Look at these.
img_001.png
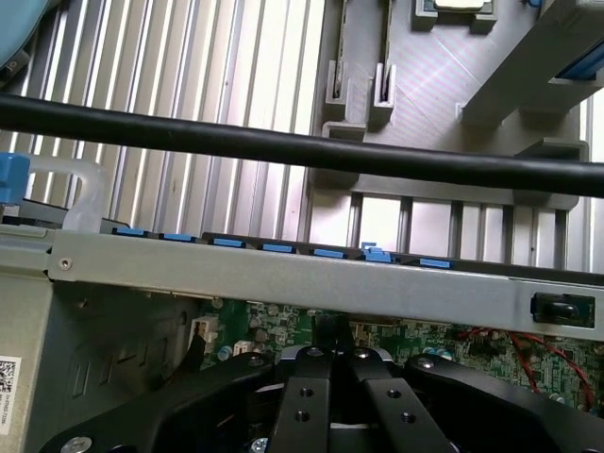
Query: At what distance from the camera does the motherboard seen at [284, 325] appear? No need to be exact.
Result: Approximately 27 cm
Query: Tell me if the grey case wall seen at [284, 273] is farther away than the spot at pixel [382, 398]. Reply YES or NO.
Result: YES
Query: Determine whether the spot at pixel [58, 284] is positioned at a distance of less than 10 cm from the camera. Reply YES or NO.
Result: NO
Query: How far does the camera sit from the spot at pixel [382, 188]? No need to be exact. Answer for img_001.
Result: Approximately 29 cm
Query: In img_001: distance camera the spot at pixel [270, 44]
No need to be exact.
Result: Approximately 32 cm
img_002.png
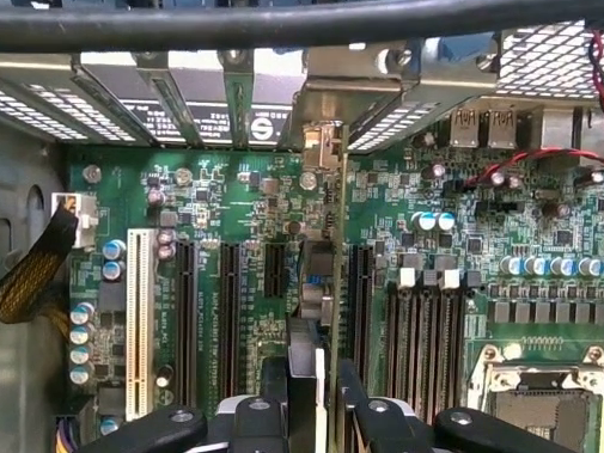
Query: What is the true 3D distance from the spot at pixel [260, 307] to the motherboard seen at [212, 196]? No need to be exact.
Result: Approximately 6 cm
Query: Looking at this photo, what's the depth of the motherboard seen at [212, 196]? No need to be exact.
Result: Approximately 22 cm
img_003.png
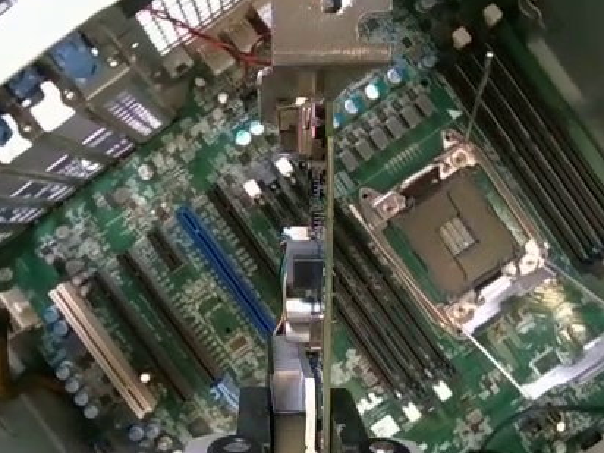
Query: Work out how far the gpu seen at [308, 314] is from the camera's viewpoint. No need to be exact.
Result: Approximately 15 cm
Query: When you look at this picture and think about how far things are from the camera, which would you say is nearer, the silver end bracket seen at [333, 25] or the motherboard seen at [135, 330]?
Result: The silver end bracket
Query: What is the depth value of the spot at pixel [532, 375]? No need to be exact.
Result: Approximately 33 cm
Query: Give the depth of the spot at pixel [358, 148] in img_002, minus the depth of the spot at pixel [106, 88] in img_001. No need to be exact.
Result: -11 cm
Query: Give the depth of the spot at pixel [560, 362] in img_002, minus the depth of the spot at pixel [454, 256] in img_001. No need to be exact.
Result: -5 cm
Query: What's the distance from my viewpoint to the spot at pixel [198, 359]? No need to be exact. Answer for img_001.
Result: Approximately 22 cm
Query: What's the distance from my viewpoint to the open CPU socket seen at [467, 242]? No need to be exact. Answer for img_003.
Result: Approximately 33 cm
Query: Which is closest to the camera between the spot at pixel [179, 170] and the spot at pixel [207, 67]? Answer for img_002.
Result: The spot at pixel [207, 67]
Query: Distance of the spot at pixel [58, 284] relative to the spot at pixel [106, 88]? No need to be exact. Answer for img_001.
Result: Approximately 25 cm
